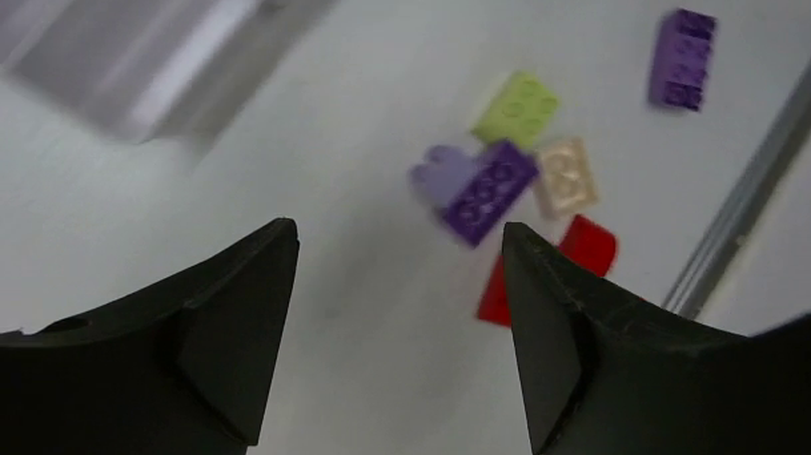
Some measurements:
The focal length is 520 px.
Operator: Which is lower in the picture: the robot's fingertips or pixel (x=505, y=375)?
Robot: pixel (x=505, y=375)
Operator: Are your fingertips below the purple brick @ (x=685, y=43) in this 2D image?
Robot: yes
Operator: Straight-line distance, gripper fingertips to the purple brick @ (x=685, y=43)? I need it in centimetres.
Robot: 28.0
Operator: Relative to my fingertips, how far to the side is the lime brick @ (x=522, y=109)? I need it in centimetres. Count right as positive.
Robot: +6.8
